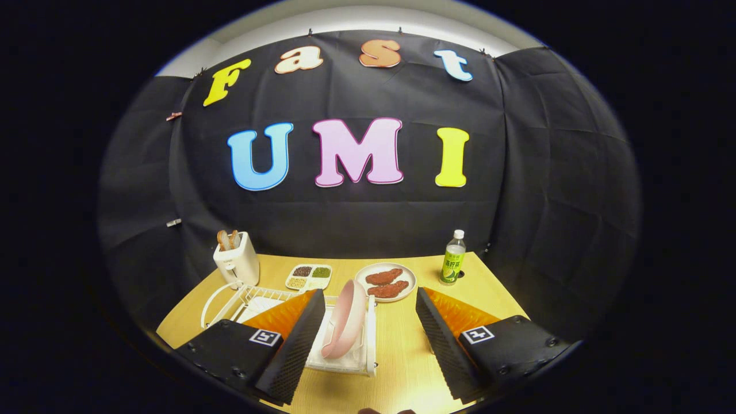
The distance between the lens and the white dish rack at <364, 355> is 275 millimeters.
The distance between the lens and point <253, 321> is 76 millimeters.
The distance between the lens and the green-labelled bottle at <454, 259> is 484 millimeters.
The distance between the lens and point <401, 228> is 757 millimeters.
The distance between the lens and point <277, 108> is 535 millimeters.
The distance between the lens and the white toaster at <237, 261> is 421 millimeters.
